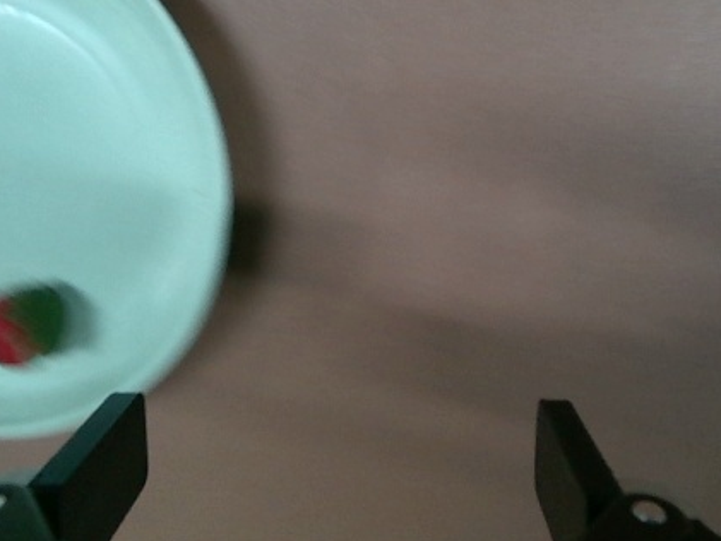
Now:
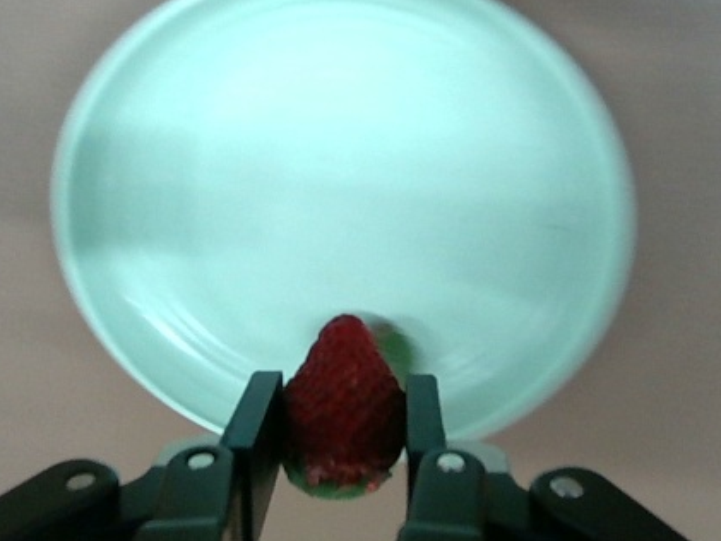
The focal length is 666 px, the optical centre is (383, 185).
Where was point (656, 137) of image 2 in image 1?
[299, 106]
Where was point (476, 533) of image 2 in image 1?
on the gripper
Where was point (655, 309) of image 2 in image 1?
[317, 306]
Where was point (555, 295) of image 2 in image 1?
[186, 264]
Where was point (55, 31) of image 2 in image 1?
out of view
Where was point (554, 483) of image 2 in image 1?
on the gripper
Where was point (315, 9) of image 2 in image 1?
out of view
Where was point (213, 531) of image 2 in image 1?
on the gripper
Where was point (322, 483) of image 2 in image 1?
moved
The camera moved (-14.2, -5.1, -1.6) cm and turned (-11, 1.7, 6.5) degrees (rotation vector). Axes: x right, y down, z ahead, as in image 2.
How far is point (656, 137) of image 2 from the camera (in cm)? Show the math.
Same point in image 1: (299, 106)
Lens distortion: small
With the camera's turn undone = (299, 106) rotated by (11, -1.7, -6.5) degrees = (259, -17)
Disparity in x = 259 - 656 = -397 px
Pixels from centre = 259 - 383 = -124 px
Depth = (focal length * move right - pixels from centre * move ahead) / disparity = (666 * (-14.2) - (-124) * (-1.6)) / (-397) = (-9457.2 - 198.4) / (-397) = -9655.6 / (-397) = 24.3 cm
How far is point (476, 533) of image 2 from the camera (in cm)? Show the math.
Same point in image 1: it moves with the camera, so can't triangulate
Estimated depth ≈ 9.3 cm
